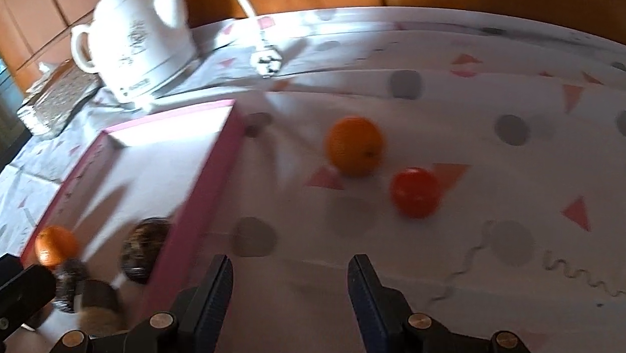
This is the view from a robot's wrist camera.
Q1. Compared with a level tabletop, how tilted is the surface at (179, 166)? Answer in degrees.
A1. roughly 5 degrees

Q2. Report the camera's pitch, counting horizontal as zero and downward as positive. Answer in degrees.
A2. roughly 46 degrees

